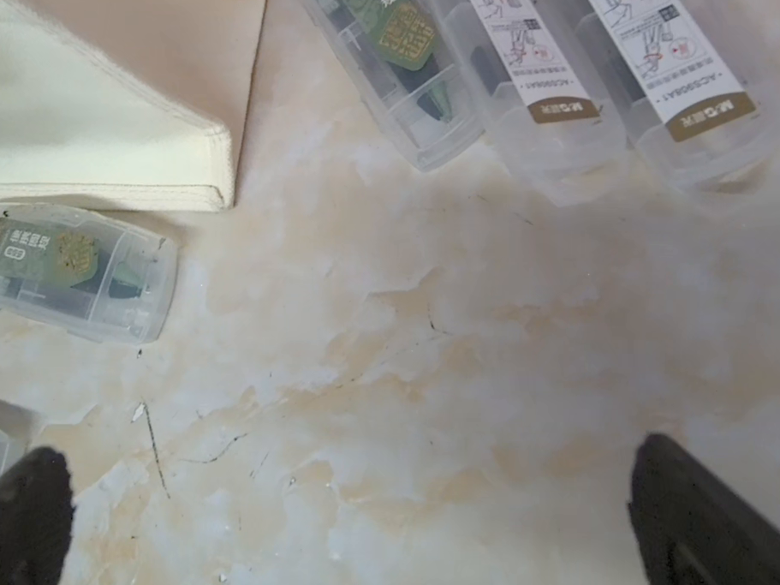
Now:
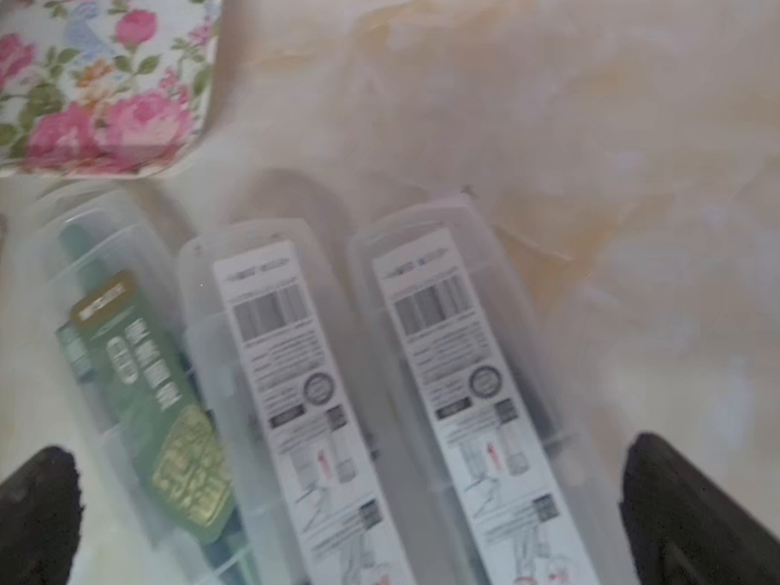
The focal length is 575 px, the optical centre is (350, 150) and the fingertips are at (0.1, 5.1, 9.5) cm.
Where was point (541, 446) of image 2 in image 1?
out of view
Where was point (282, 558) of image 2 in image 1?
[468, 35]
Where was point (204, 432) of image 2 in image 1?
[412, 13]
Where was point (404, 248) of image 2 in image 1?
out of view
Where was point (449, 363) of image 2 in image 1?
out of view
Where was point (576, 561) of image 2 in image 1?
[694, 39]
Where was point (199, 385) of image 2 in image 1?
out of view
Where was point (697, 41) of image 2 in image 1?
out of view
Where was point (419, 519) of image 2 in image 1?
[569, 35]
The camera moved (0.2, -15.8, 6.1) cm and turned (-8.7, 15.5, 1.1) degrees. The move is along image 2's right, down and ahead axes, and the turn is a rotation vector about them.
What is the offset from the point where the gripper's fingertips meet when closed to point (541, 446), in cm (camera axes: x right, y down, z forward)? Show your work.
In image 1: out of view, so can't triangulate
Estimated depth ≈ 14.8 cm
Right of the camera ≈ 4.9 cm
Down from the camera ≈ 7.1 cm
From the fingertips = (right, down, depth) - fingertips = (4.9, 7.1, 14.8) - (0.1, 5.1, 9.5) = (4.8, 2.0, 5.3) cm
Is that point where the fingertips would close? no
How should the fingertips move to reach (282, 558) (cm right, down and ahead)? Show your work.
In image 1: (468, 35)
Lens distortion: small
Corrected for the turn = (468, 35) rotated by (8.7, -15.5, -1.1) degrees = (309, -58)
Disparity in y = -58 - 558 = -616 px
Pixels from centre = -58 - 150 = -208 px
Depth = (focal length * move down - pixels from centre * move ahead) / disparity = (575 * (-15.8) - (-208) * 6.1) / (-616) = (-9085 - (-1268.8)) / (-616) = -7816.2 / (-616) = 12.7 cm
Right of the camera ≈ -1.5 cm
Down from the camera ≈ 8.4 cm
From the fingertips = (right, down, depth) - fingertips = (-1.5, 8.4, 12.7) - (0.1, 5.1, 9.5) = (-1.6, 3.3, 3.2) cm
Is that point where the fingertips would close? no
